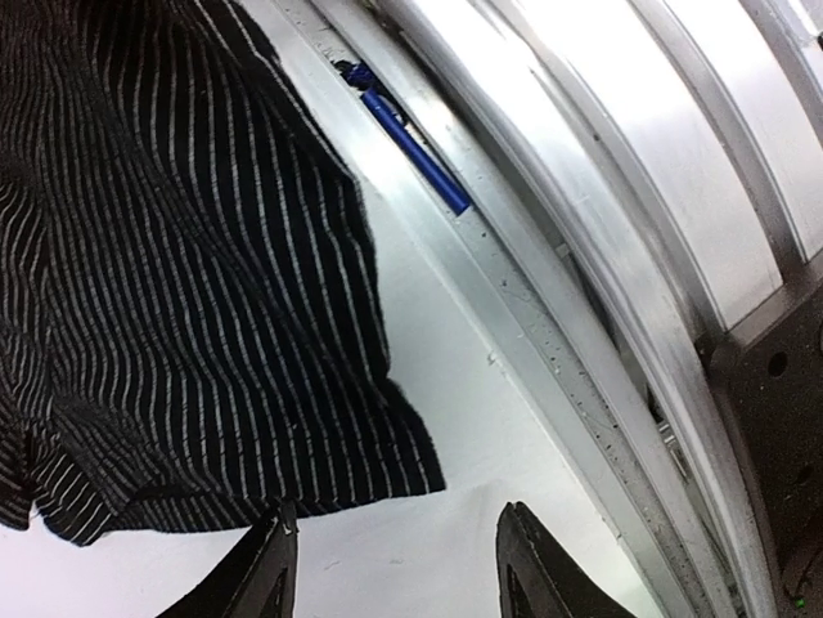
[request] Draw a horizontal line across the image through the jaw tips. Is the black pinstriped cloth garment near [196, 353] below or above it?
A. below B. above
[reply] B
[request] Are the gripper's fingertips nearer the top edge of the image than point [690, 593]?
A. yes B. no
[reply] A
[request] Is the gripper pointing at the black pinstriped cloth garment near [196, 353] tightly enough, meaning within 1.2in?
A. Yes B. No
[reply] B
